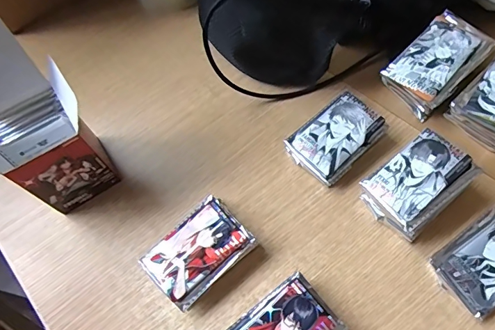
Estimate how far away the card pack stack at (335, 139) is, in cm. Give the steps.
Edge pixels: (366, 103), (303, 168)
True span ~ 9.2 cm
Span in the image = sqrt((366 - 303)**2 + (168 - 103)**2) = 91 px
Focal length ~ 410 px
Distance = focal length * true span / span in the image = 410 * 9.2 / 91 = 41.5 cm
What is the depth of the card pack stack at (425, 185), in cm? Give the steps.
Edge pixels: (452, 144), (377, 220)
True span ~ 10.0 cm
Span in the image = sqrt((452 - 377)**2 + (220 - 144)**2) = 107 px
Distance = focal length * true span / span in the image = 410 * 10.0 / 107 = 38.3 cm
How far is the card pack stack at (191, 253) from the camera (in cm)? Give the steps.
Edge pixels: (159, 289), (235, 217)
True span ~ 9.6 cm
Span in the image = sqrt((235 - 159)**2 + (289 - 217)**2) = 105 px
Distance = focal length * true span / span in the image = 410 * 9.6 / 105 = 37.5 cm
